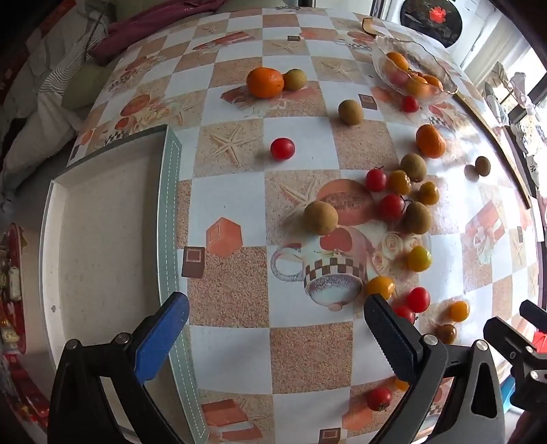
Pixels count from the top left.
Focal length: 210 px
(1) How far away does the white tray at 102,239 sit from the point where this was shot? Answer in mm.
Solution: About 164 millimetres from the camera.
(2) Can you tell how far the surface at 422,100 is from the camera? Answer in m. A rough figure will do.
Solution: Maybe 0.17 metres.
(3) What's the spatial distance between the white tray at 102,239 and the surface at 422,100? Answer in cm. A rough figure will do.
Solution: Approximately 40 centimetres.
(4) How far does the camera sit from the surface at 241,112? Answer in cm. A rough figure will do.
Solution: Approximately 19 centimetres.
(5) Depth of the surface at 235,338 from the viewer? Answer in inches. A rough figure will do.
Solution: Somewhere near 6 inches.
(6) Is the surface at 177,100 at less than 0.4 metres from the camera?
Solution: yes
